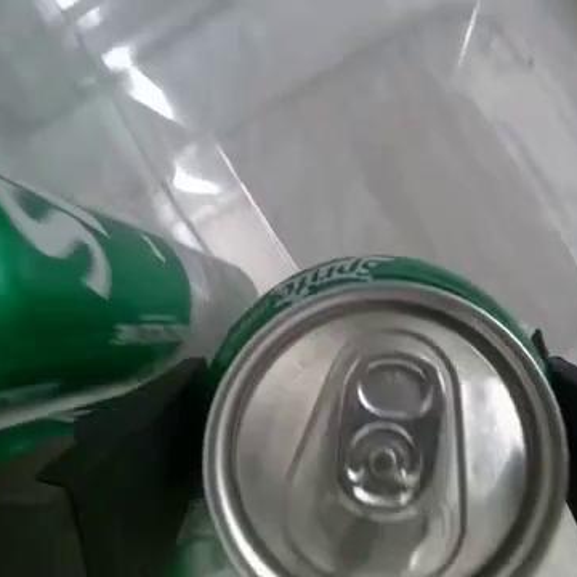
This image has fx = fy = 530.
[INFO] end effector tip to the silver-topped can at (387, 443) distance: 28 millimeters.
